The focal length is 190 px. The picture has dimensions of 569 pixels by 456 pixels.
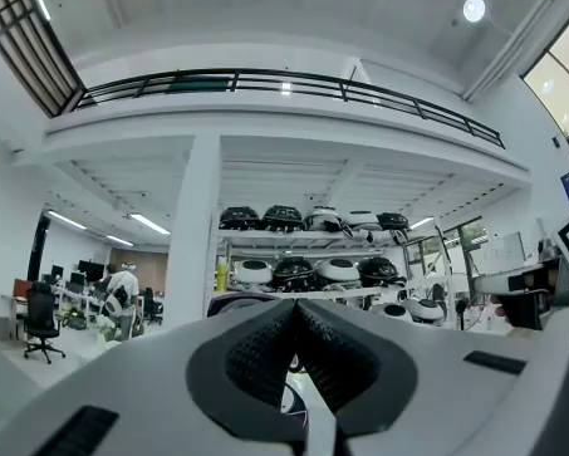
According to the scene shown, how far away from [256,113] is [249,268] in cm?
132.0

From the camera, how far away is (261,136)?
1.47 meters

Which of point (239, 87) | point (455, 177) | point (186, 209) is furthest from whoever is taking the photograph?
point (455, 177)

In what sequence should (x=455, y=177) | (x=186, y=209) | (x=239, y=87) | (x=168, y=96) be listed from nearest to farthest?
(x=186, y=209) → (x=168, y=96) → (x=239, y=87) → (x=455, y=177)

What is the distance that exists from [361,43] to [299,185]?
292.1cm

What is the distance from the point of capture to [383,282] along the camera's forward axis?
1.31 m

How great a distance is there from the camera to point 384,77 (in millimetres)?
2620

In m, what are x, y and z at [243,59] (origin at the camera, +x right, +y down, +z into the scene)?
(-0.836, -3.237, 2.837)

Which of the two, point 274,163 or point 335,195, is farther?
point 335,195

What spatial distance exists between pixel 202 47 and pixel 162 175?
2516mm

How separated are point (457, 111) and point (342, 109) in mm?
3570

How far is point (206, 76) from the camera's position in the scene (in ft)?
6.43

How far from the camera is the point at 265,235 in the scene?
1.34 metres

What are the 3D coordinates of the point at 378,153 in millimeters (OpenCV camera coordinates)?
(942, -730, 1684)

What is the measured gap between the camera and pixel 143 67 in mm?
2523

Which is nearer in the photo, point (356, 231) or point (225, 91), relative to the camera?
point (356, 231)

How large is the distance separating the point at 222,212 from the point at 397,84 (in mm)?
3767

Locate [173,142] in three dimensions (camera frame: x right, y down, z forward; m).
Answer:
(-1.003, -0.751, 1.476)

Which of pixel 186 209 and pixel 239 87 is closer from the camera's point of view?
pixel 186 209

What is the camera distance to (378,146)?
1.57m

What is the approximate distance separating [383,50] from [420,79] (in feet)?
3.60

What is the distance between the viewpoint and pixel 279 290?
130.9cm

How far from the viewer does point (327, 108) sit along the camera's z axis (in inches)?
59.27
